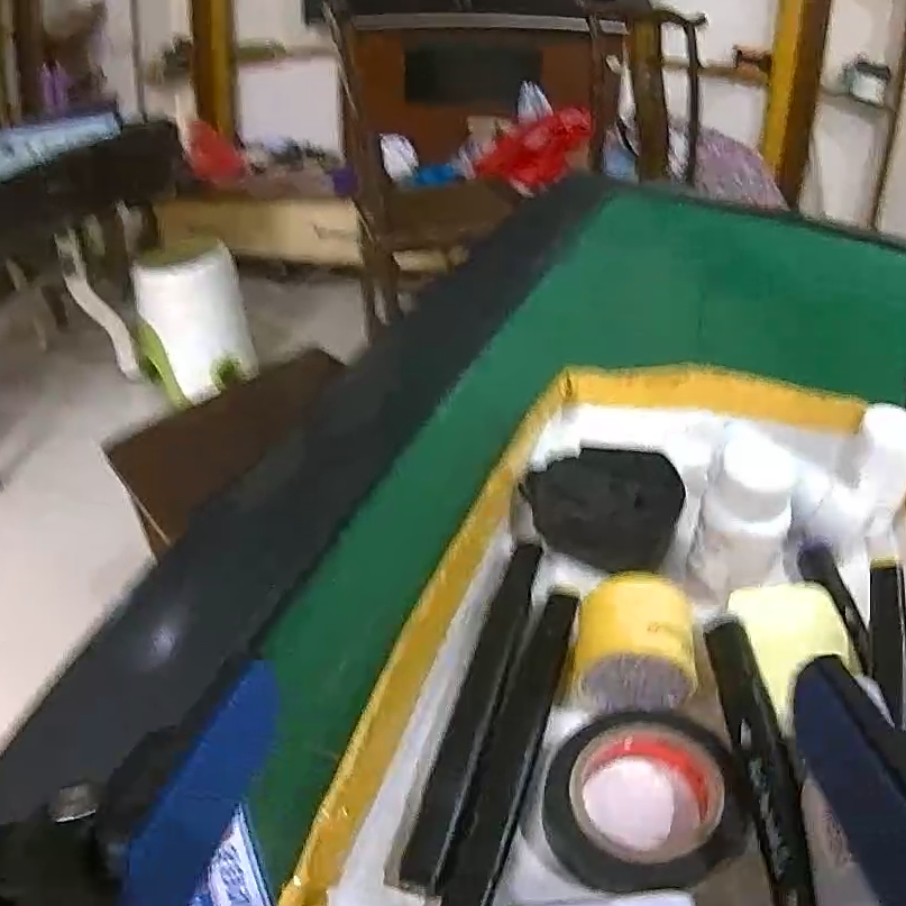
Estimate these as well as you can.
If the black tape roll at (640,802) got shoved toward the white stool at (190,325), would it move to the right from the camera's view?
No.
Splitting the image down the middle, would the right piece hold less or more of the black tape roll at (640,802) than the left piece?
More.
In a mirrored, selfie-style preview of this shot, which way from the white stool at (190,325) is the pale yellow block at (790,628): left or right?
Left.
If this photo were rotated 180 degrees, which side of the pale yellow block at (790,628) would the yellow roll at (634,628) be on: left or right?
Right.
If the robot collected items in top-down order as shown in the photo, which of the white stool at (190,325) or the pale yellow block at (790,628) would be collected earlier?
The white stool.
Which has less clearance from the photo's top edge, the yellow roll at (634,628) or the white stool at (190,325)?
The white stool.
